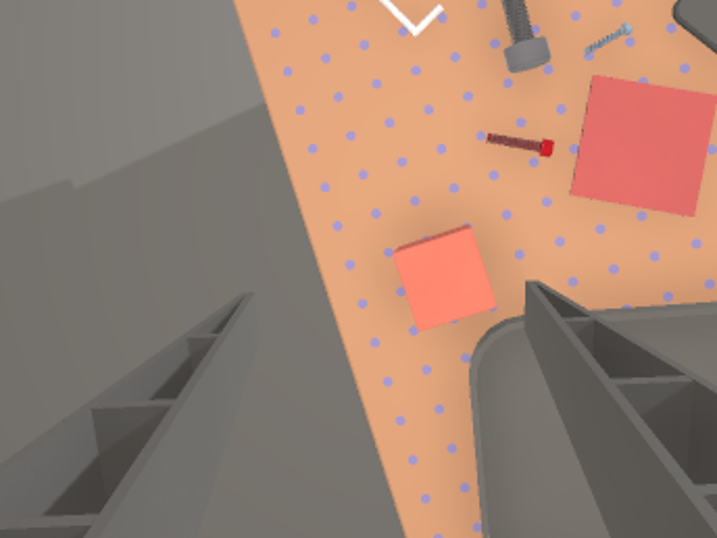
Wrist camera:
The camera sees the cube near x=444, y=278 at a depth of 41.2 cm.
The distance between the lens and the hex key near x=390, y=7 is 44.2 cm.
From the viewpoint of this photo, the tile near x=643, y=144 is 42.9 cm away.
